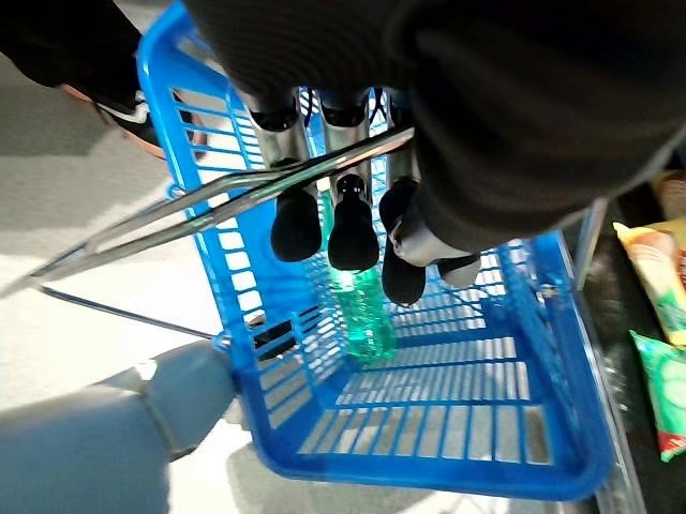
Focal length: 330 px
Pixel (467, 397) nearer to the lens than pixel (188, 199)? No
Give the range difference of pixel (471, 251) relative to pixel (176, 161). -19.7 cm
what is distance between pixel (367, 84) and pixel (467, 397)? 31.5 cm
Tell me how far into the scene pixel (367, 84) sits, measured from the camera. 7.3 cm
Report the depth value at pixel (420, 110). 6.3 cm
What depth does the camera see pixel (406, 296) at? 12.7 cm
